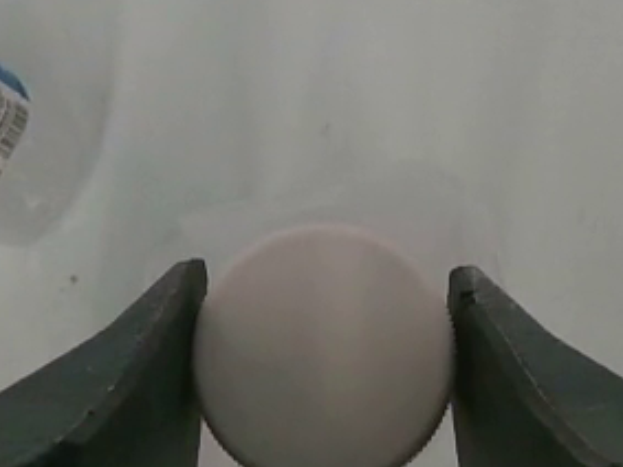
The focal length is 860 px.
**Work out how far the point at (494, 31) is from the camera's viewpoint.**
39.1 cm

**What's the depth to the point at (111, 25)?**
41.8 cm

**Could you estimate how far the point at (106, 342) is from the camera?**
10.8 cm

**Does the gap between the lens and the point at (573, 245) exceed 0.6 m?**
no

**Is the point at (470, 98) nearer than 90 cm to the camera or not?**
yes

